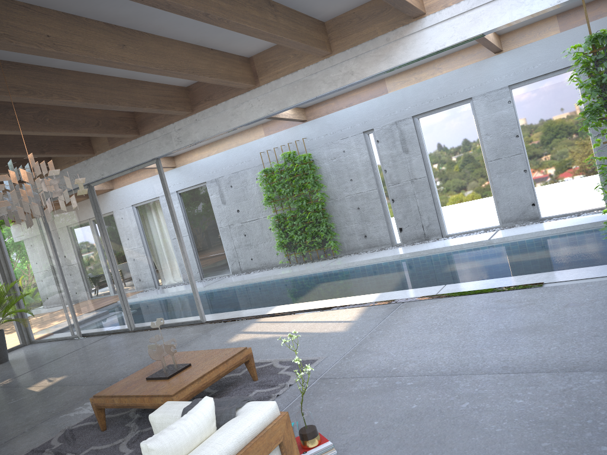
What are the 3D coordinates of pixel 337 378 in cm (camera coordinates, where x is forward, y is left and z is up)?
(457, -30, -132)

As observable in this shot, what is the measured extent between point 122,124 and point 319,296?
4.04m

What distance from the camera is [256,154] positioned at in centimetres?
1237

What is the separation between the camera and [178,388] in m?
4.32

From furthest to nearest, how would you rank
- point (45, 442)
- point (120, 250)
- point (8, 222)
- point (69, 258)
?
point (69, 258), point (120, 250), point (45, 442), point (8, 222)

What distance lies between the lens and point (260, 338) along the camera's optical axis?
6.60 metres

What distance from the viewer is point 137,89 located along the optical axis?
6752 millimetres

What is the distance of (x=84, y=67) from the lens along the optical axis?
236 inches

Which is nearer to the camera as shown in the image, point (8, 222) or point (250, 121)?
point (8, 222)

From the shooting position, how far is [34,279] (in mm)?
10656

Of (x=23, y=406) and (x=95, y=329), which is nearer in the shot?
(x=23, y=406)

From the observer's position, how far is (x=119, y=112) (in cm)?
794

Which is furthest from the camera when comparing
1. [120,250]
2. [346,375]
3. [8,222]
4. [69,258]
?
[69,258]

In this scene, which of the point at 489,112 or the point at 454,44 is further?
the point at 489,112

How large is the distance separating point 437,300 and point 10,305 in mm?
7950

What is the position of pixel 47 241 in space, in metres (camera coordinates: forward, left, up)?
(10.16, 4.94, -0.27)

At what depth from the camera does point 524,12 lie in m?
5.16

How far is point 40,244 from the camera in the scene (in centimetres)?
1031

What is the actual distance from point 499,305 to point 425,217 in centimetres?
529

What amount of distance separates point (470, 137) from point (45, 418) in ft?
26.8

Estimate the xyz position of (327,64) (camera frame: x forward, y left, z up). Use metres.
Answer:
(6.32, -0.29, 1.96)

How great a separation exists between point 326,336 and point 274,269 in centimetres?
662

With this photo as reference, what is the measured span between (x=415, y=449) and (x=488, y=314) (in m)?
2.41
